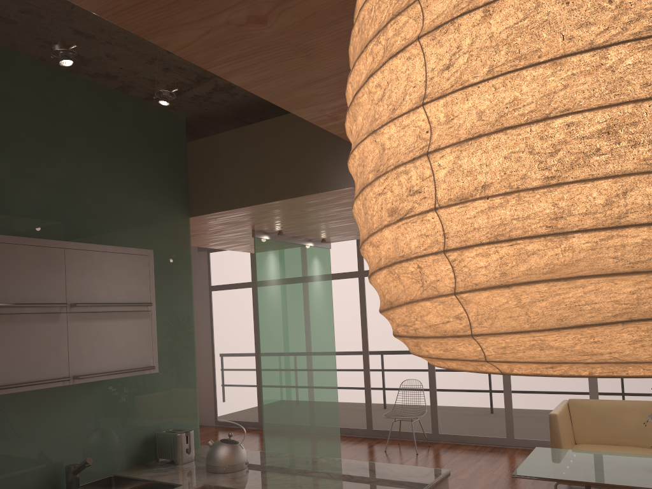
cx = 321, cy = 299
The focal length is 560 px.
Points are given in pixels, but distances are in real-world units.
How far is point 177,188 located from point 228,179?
412 millimetres

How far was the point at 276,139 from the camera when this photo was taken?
3834mm

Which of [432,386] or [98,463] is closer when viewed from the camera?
[98,463]

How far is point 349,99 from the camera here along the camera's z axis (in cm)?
45

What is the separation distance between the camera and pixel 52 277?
285 centimetres

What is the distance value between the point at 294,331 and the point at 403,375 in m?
3.13

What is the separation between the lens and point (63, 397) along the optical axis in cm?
328

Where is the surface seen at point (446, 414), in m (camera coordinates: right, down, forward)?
(1.72, 1.59, 7.76)

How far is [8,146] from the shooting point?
309cm

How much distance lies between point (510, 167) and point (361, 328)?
8180 mm

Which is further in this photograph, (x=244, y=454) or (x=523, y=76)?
(x=244, y=454)

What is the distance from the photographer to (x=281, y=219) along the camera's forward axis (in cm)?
455

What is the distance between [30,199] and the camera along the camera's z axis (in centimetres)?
318

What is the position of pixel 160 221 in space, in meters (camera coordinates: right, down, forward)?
(-1.15, -0.55, 4.00)

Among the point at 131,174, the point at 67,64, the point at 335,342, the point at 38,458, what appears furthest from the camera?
the point at 335,342

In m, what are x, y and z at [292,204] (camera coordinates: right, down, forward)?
(-0.21, -0.67, 3.97)

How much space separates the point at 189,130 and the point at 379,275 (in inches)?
179

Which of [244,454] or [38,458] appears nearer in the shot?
[38,458]

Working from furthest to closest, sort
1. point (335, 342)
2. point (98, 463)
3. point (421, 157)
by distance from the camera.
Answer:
point (335, 342) > point (98, 463) > point (421, 157)

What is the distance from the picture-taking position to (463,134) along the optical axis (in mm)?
312

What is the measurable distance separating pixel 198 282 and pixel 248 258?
4.05 feet

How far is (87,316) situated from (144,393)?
94 centimetres

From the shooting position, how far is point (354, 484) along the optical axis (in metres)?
3.05
